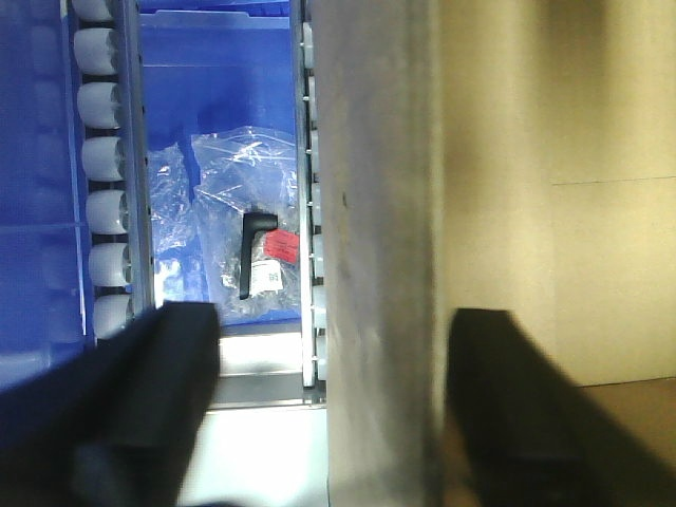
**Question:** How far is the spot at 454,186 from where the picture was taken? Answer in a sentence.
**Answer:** The spot at 454,186 appears at a camera distance of 11.9 inches.

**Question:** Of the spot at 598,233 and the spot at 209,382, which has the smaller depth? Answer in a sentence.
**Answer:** Comparing how far the spot at 598,233 and the spot at 209,382 are from the camera, the nearer is the spot at 209,382.

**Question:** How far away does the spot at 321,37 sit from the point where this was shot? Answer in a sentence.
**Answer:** The z-distance from the camera to the spot at 321,37 is 6.9 inches.

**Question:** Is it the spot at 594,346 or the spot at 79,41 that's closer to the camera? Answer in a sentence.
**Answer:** For the spot at 594,346 versus the spot at 79,41, closer to the camera is the spot at 594,346.

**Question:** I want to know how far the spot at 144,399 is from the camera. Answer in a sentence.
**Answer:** Along the camera's viewing axis, the spot at 144,399 is 3.3 inches out.

